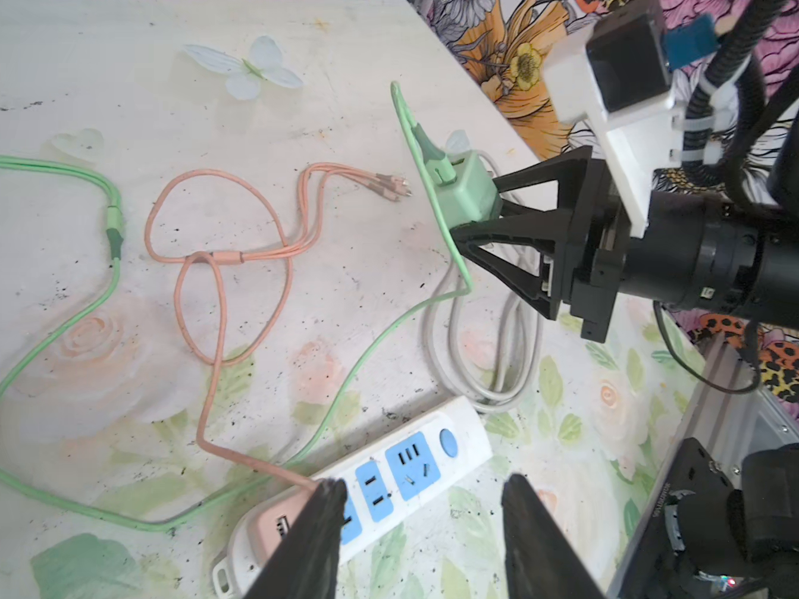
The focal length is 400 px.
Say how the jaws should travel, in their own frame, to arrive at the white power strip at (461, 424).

The fingertips will meet the white power strip at (461, 424) after a gripper-frame move of 0.032 m right, 0.156 m down and 0.174 m forward.

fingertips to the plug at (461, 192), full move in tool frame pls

The TCP reaches the plug at (461, 192) after a tool-frame translation of 0.025 m right, 0.021 m up and 0.172 m forward.

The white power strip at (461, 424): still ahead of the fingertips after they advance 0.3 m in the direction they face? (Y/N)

N

